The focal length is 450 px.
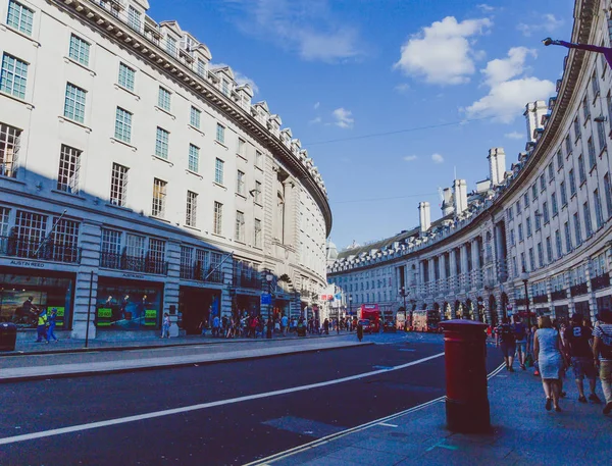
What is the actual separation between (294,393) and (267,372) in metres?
3.60

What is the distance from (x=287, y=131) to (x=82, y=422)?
49045 millimetres

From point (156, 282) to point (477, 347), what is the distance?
25.6 metres

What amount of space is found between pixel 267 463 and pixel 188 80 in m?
32.2

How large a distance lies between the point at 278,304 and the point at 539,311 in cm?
2558

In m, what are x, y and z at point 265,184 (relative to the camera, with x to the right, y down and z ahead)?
(-3.85, -4.68, 42.91)

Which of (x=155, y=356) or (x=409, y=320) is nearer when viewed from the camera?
(x=155, y=356)

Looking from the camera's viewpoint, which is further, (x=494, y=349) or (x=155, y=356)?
(x=494, y=349)

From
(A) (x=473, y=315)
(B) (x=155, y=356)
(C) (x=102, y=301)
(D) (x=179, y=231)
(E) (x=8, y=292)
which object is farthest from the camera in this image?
(A) (x=473, y=315)

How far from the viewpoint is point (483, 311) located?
62.9 metres

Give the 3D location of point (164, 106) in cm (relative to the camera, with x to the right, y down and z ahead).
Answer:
(-994, -890, 3156)

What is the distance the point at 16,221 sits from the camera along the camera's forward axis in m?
21.6

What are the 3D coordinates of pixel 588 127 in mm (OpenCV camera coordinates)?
(17877, -6660, 28438)

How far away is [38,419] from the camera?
6703 millimetres

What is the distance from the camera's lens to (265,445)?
5.69 m

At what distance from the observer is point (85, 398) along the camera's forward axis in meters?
8.42

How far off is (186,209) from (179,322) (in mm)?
7997

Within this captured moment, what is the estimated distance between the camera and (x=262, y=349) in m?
21.1

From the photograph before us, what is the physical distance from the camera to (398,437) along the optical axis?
5742 millimetres

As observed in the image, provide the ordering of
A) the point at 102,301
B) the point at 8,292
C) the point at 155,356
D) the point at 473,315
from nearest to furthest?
the point at 155,356
the point at 8,292
the point at 102,301
the point at 473,315

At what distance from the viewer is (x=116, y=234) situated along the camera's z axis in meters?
26.7

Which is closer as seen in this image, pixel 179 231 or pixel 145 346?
pixel 145 346

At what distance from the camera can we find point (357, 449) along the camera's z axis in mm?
5258
